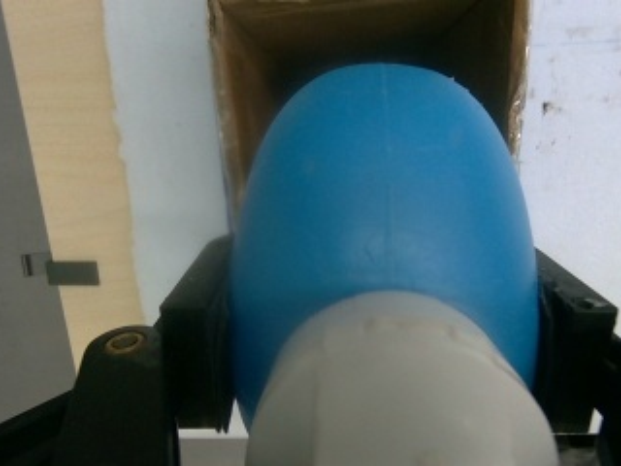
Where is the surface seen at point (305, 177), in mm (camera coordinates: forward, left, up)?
(78, 1, 10)

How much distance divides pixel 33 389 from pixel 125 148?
45.00 inches

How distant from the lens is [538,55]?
27.7 centimetres

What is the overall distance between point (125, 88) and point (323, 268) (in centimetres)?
29.7

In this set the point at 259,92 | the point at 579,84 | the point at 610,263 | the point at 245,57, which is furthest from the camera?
the point at 610,263

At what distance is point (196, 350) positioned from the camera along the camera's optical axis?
73mm

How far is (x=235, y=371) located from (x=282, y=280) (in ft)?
0.071

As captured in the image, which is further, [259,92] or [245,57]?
[259,92]

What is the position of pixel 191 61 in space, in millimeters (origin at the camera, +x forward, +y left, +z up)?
(301, 85, 122)

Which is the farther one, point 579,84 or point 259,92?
point 579,84

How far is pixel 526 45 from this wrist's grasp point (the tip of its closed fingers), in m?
0.089

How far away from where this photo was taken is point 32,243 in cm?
105.6

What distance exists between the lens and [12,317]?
1.107 m

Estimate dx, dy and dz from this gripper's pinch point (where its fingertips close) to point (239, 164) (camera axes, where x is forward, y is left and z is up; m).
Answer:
(0.037, 0.038, 0.032)

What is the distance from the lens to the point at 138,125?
0.315m

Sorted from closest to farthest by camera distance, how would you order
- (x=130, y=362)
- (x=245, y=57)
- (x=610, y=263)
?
(x=130, y=362) < (x=245, y=57) < (x=610, y=263)

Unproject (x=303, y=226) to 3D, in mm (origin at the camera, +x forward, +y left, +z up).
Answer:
(75, 1, 1)

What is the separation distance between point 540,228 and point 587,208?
35mm

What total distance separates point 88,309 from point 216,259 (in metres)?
0.328

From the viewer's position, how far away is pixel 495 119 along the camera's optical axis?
143 millimetres

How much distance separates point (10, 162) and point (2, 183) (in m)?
0.058

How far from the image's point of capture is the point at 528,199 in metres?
0.297

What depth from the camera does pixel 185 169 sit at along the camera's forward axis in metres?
0.318

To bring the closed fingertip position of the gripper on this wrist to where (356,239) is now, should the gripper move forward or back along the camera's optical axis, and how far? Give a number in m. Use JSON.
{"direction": "back", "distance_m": 0.041}

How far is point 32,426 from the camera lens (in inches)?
2.54

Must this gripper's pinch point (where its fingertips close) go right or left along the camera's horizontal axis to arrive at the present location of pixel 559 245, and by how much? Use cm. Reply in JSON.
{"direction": "right", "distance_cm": 17.0}
